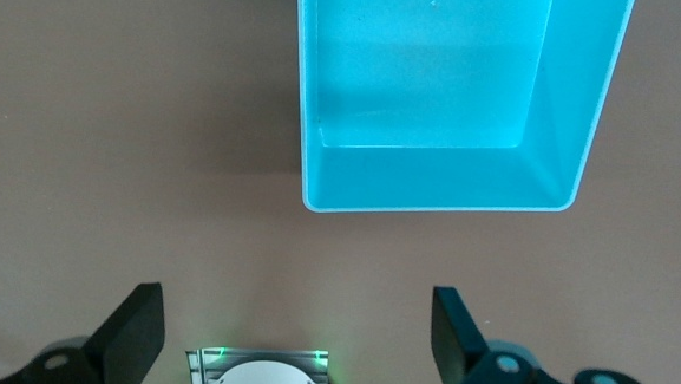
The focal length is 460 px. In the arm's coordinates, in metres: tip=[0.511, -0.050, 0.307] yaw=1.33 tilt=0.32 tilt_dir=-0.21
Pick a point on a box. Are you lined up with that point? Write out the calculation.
Box: at (565, 95)
Going straight down, the gripper lands at: (312, 88)
Gap right in the image ≈ 0.221 m
Gap up in the image ≈ -0.017 m
Image right, in the arm's axes = (cos(yaw), sin(yaw)) = (cos(1.33), sin(1.33)) = (0.238, 0.971)
Image up, in the arm's axes = (-sin(yaw), cos(yaw)) = (-0.971, 0.238)
Move = gap right · image right + gap up · image up = 0.221 · (0.238, 0.971) + (-0.017) · (-0.971, 0.238) = (0.069, 0.211) m
Goal = tip + move = (0.511, -0.050) + (0.069, 0.211) = (0.580, 0.161) m
Length of the move = √(0.069² + 0.211²) = 0.222 m
Lined up (within 0.02 m)? 0.222 ≥ 0.02, so no
